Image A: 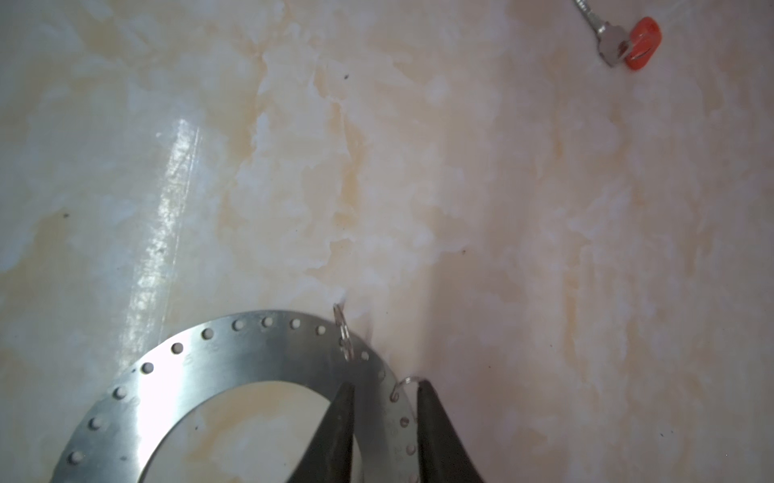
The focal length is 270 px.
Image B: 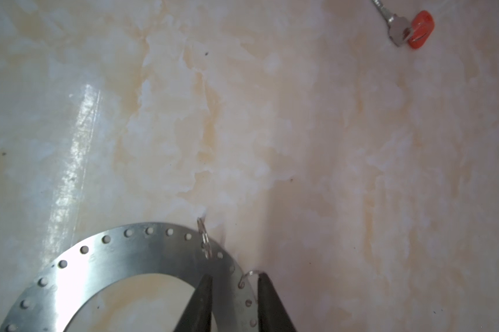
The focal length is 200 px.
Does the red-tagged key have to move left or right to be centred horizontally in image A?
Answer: left
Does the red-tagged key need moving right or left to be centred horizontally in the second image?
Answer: left
